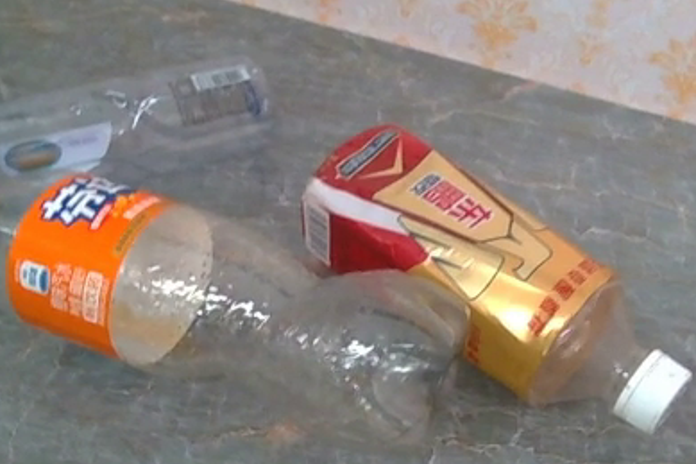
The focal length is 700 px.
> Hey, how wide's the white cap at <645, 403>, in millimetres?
About 17 mm
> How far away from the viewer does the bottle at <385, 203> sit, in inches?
About 12.0 in
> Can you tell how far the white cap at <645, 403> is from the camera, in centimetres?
About 26.1 cm
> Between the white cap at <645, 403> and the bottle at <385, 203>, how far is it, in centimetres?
About 13.3 cm
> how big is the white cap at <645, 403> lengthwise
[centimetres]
About 2.9 cm
